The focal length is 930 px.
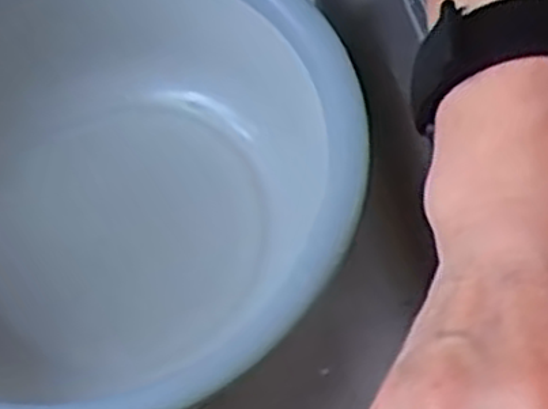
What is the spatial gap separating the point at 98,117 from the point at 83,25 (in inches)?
2.52

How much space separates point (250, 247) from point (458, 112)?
37.8 cm

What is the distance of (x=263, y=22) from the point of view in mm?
573

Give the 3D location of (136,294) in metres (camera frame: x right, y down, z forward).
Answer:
(-0.095, 0.063, 0.648)

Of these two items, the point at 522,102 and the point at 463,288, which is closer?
the point at 463,288

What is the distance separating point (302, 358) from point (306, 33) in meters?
0.198

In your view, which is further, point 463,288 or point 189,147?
point 189,147

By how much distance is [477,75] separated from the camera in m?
0.274

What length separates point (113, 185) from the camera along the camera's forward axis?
2.166ft

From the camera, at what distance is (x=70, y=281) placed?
644 millimetres

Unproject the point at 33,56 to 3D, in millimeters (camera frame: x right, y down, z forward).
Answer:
(-163, -100, 642)

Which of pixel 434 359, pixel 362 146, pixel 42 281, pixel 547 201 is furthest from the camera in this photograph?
pixel 42 281

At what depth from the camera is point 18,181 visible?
2.154 feet

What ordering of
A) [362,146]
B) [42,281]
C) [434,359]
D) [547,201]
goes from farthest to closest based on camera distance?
[42,281]
[362,146]
[547,201]
[434,359]

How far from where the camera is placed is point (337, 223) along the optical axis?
486 millimetres

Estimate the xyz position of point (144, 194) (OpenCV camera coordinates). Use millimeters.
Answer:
(-90, -6, 654)

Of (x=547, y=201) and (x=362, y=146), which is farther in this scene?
(x=362, y=146)

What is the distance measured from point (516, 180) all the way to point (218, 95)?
38.9 centimetres

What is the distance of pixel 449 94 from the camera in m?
0.284

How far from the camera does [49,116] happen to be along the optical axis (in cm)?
65.5

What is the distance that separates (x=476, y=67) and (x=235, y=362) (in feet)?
0.779

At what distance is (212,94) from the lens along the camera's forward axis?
2.059 ft

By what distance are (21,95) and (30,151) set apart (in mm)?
39
